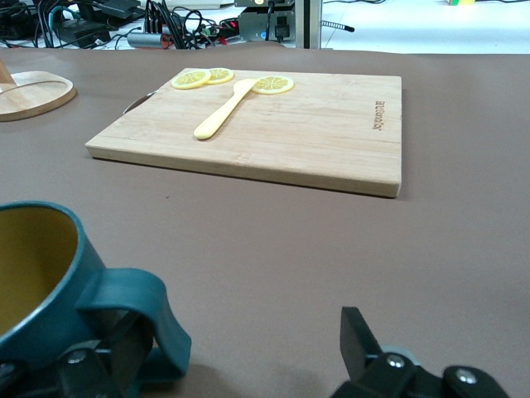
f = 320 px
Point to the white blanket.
No white blanket in this image.
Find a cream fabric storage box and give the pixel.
No cream fabric storage box in view.
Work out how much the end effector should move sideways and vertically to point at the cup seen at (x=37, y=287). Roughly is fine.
Left: 11 cm, up: 2 cm.
